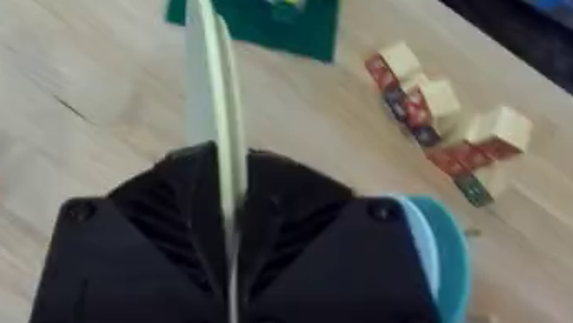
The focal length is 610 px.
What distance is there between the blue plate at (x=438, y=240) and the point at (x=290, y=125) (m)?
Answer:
My estimate is 0.162 meters.
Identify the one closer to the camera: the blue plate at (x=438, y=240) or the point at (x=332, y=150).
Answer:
Looks like the blue plate at (x=438, y=240).
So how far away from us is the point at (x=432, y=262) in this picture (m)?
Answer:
That's 0.417 meters.
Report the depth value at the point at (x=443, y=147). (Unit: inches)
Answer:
21.8 inches from the camera.
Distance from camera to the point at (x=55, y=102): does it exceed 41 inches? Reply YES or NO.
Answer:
NO
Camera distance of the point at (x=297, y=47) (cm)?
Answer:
It's 55.5 centimeters away.
